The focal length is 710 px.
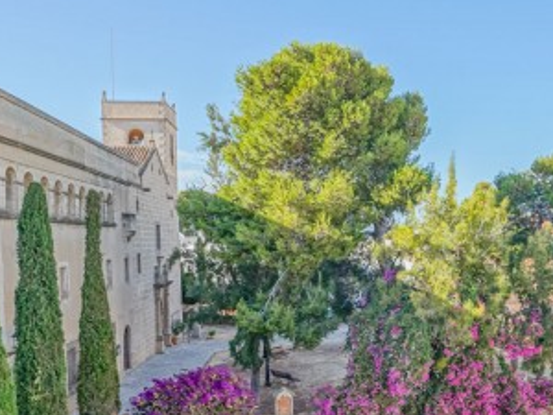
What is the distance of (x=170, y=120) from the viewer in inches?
1264

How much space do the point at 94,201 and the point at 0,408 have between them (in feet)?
18.0

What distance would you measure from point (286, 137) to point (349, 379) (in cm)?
689

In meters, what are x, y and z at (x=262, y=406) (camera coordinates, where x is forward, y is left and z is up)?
(16.25, 0.28, -4.57)

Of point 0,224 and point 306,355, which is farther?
point 306,355

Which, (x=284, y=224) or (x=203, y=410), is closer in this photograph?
(x=203, y=410)

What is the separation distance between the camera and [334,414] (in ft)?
42.3

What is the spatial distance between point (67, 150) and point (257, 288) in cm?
575

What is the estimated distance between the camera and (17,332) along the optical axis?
11.0 metres

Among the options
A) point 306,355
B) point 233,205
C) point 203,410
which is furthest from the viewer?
point 306,355

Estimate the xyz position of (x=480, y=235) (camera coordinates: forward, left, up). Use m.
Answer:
(13.26, -3.91, -0.53)

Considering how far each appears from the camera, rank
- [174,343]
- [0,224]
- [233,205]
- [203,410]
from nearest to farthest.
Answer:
[203,410], [0,224], [233,205], [174,343]

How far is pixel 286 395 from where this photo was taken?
13.0 metres

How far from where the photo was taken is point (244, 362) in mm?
17944

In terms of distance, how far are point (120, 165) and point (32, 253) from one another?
12.2 m

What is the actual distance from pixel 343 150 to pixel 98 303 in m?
7.47

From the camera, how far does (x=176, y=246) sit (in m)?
30.7

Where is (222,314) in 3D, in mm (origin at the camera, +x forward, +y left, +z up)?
(19389, 1390, -2894)

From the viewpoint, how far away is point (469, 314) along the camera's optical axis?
1254 centimetres

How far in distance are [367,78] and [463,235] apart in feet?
22.2

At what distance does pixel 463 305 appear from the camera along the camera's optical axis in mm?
12736

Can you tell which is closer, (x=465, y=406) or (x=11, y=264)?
(x=465, y=406)

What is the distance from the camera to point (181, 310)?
31.3m
